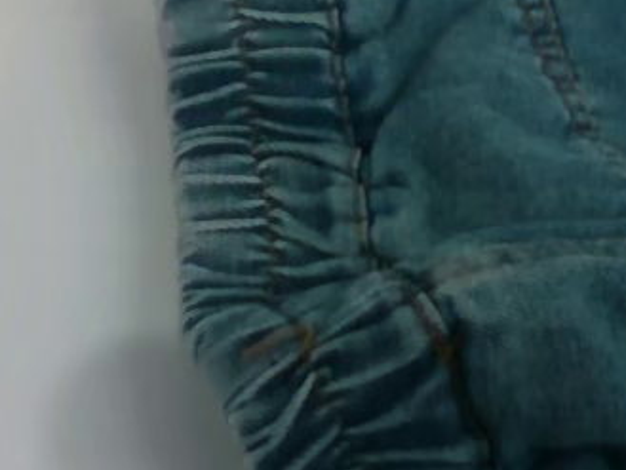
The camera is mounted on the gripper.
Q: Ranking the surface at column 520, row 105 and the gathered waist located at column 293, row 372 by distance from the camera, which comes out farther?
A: surface at column 520, row 105
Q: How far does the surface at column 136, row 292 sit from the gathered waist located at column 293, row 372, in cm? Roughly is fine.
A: 5
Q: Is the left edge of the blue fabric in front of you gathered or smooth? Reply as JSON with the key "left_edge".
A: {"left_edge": "gathered"}
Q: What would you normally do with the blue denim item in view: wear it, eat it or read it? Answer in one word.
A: Wear
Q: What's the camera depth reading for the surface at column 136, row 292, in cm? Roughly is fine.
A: 28
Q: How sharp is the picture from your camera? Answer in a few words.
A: Soft and slightly blurry
